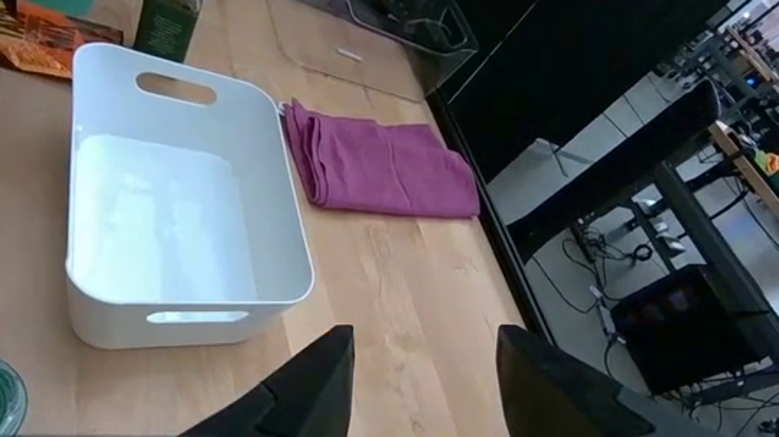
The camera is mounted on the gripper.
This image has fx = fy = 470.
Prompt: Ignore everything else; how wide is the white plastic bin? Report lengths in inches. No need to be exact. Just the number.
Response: 6

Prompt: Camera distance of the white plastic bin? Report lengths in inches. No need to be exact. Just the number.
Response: 14

